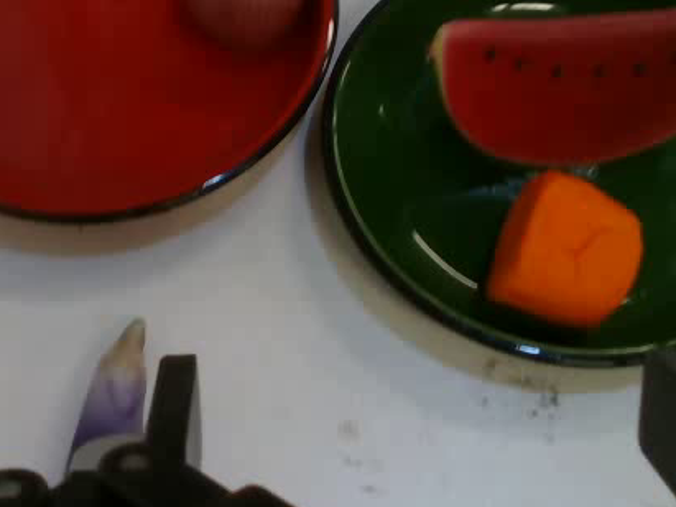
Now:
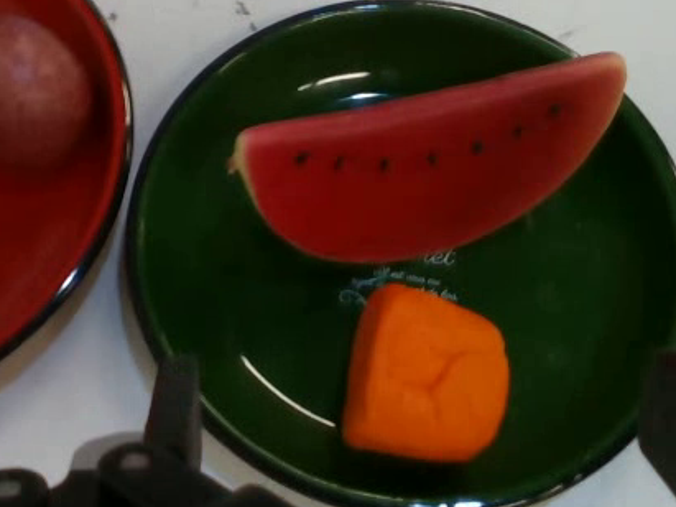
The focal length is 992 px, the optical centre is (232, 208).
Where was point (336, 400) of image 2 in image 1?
[483, 266]
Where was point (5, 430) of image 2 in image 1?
[203, 252]
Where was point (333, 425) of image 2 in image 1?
[475, 286]
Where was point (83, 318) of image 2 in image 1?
[273, 175]
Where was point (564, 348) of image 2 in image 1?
out of view
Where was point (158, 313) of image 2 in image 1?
[345, 172]
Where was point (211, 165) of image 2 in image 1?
[395, 66]
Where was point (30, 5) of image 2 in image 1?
out of view
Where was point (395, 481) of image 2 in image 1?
[529, 331]
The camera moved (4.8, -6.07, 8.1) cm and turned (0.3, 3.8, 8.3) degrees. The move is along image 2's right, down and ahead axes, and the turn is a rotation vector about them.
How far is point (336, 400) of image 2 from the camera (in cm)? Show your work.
Match in image 1: (483, 266)
Lens distortion: small
Without the rotation = (483, 266) rotated by (-0.3, -3.8, -8.3) degrees = (420, 239)
Shift in y = 239 - 400 = -161 px
Pixels from centre = 239 - 208 = 31 px
Depth = (focal length × move down - pixels from centre × move ahead) / shift = (992 × (-6.07) - 31 × 8.1) / (-161) = (-6021.44 - 251.1) / (-161) = -6272.54 / (-161) = 39.0 cm
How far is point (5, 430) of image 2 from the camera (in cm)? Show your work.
Match in image 1: (203, 252)
Lens distortion: small
Without the rotation = (203, 252) rotated by (-0.3, -3.8, -8.3) degrees = (144, 266)
Shift in y = 266 - 430 = -164 px
Pixels from centre = 266 - 208 = 58 px
Depth = (focal length × move down - pixels from centre × move ahead) / shift = (992 × (-6.07) - 58 × 8.1) / (-164) = (-6021.44 - 469.8) / (-164) = -6491.24 / (-164) = 39.6 cm
